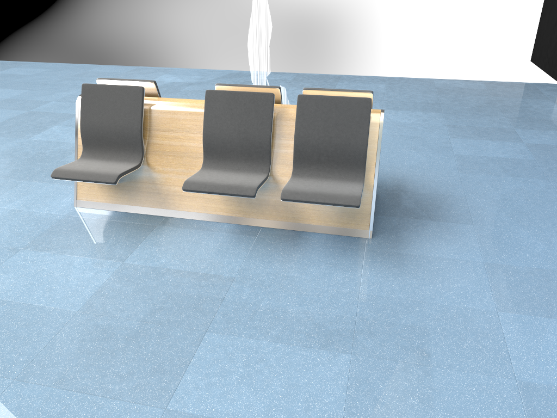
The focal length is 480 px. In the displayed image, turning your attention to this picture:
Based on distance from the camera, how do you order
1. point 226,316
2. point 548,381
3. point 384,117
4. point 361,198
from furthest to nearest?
1. point 384,117
2. point 361,198
3. point 226,316
4. point 548,381

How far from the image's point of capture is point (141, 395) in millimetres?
2102

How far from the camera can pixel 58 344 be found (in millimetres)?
2388

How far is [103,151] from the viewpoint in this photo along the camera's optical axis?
3.60 metres

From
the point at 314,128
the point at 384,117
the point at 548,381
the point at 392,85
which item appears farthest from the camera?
the point at 392,85

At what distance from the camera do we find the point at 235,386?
2.15 m

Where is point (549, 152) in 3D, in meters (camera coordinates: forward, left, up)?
(4.77, -2.68, 0.56)

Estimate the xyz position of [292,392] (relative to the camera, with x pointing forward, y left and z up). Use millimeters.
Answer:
(2118, -63, -804)

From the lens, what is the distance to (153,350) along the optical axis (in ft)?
7.71

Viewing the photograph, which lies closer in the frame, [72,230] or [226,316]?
[226,316]

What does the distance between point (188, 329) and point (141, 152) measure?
1.57 m

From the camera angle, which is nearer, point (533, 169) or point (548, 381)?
point (548, 381)

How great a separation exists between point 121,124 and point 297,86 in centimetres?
431

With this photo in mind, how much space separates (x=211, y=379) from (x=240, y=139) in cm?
170

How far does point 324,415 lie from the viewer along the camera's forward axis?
79.0 inches

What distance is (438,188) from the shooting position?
402 centimetres

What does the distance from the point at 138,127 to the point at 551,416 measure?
2.98 metres

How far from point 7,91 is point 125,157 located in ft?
15.7

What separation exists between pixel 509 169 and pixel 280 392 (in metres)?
3.28

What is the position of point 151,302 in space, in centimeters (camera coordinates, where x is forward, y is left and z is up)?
(268, 71, -52)

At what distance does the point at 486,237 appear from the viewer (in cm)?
330

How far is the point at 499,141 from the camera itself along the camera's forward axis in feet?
16.6

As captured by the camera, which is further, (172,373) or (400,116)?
(400,116)
